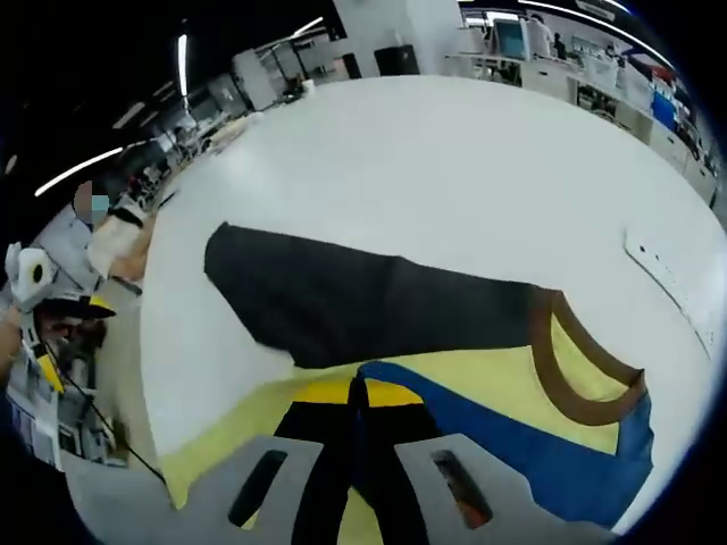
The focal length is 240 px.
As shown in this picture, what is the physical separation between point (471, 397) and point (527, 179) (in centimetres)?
26.4

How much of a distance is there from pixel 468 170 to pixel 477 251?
0.451 feet

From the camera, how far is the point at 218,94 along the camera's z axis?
3.682 metres

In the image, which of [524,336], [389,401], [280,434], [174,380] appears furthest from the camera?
[174,380]

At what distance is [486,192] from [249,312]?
298 millimetres

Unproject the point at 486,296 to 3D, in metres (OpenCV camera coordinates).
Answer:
(0.101, 0.018, 0.171)

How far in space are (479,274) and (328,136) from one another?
44.6cm

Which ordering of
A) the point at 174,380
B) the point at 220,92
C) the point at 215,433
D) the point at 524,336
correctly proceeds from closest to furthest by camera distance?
the point at 524,336 → the point at 215,433 → the point at 174,380 → the point at 220,92

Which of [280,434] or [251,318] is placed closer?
[280,434]

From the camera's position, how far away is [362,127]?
0.448m

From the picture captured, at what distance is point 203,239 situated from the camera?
379 millimetres

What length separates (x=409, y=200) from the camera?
0.266m

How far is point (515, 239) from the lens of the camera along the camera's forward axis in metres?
0.195

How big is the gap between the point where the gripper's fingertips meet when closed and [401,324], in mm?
60

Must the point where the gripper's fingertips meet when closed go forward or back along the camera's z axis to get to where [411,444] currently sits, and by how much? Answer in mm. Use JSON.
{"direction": "back", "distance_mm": 72}

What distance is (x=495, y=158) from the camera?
273mm

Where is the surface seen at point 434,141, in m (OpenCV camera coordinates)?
(0.122, -0.215, 0.335)

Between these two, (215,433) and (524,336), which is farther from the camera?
(215,433)

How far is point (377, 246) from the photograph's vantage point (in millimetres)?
239

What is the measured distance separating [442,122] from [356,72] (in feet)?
10.106

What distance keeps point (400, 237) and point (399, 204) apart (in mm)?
52

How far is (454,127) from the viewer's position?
1.155 ft

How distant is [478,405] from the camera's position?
5.05 inches

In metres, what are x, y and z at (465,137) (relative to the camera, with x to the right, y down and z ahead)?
(0.174, -0.223, 0.322)

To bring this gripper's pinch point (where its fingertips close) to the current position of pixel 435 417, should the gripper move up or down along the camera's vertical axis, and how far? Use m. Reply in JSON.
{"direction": "down", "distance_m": 0.040}

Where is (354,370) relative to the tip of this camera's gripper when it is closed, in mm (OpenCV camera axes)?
(-15, 16, 40)

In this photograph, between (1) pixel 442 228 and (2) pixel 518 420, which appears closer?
(2) pixel 518 420
